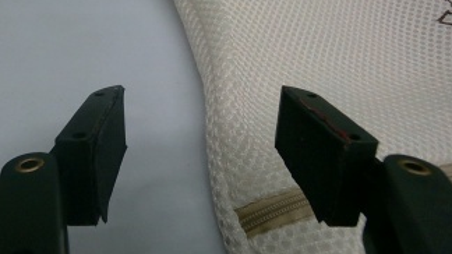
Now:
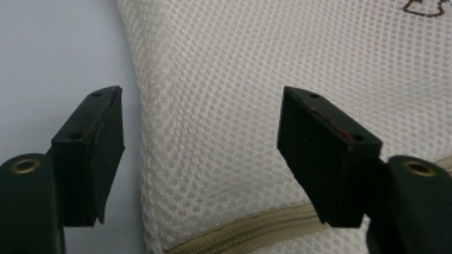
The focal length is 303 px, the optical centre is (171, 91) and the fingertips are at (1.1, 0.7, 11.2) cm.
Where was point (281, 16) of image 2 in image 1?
[323, 23]
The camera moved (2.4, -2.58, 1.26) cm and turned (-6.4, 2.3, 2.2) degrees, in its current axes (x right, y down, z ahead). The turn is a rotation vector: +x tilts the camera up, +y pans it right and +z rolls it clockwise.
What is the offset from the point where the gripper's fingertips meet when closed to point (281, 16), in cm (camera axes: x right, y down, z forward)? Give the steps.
In image 1: (323, 23)
Lens distortion: small
Corrected for the turn = (323, 23) rotated by (6.4, -2.3, -2.2) degrees = (309, -18)
Disparity in y = -18 − 16 = -34 px
Pixels from centre = -18 − 91 = -109 px
Depth = (focal length × move down − pixels from centre × move ahead) ÷ disparity = (303 × (-2.58) − (-109) × 1.26) ÷ (-34) = (-781.74 − (-137.34)) ÷ (-34) = -644.4 ÷ (-34) = 19.0 cm
Right of the camera = (x − centre x) × depth ÷ focal length = (281 − 171) × 19.0 ÷ 303 = 6.9 cm
Down from the camera = (y − centre y) × depth ÷ focal length = (16 − 91) × 19.0 ÷ 303 = -4.7 cm
Offset = (right, down, depth) − fingertips = (6.9, -4.7, 19.0) − (1.1, 0.7, 11.2) = (5.8, -5.4, 7.8) cm
Between the fingers? no
